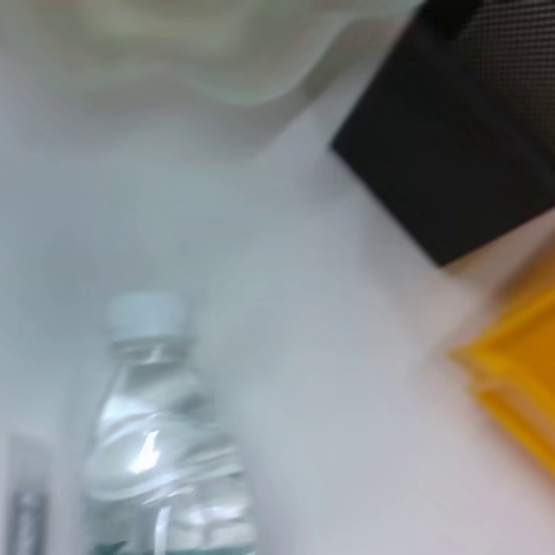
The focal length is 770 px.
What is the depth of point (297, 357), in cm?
31.6
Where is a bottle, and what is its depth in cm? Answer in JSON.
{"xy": [169, 514], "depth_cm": 25.9}
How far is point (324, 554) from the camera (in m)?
0.304
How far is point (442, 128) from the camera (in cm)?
25.0
